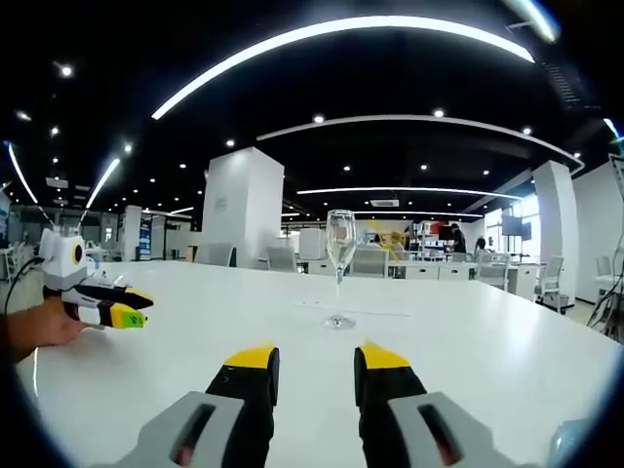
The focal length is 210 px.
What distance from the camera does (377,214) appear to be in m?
5.34

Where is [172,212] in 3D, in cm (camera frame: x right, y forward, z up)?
(-435.7, 517.1, 112.9)

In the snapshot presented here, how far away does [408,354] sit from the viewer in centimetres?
25.4

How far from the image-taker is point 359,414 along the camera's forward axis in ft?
0.47

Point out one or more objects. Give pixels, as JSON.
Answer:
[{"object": "stemmed glass", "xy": [339, 269]}, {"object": "white table", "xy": [507, 341]}]

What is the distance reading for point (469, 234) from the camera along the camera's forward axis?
499.3 cm

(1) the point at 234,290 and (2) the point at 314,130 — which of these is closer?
(1) the point at 234,290

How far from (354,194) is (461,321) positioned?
4.93 metres

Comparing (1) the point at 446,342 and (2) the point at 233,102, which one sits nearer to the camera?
(1) the point at 446,342

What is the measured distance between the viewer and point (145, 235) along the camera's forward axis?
5.42m

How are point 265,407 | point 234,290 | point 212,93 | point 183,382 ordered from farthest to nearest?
point 212,93 > point 234,290 > point 183,382 > point 265,407

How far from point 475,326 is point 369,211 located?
527.2cm

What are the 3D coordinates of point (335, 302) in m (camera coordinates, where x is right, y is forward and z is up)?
(0.060, 0.553, -0.149)

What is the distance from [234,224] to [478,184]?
219.85 inches

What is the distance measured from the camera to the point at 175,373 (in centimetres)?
17.1

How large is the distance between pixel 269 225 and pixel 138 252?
560.9cm

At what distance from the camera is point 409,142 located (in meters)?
2.96

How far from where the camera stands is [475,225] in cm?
486.0
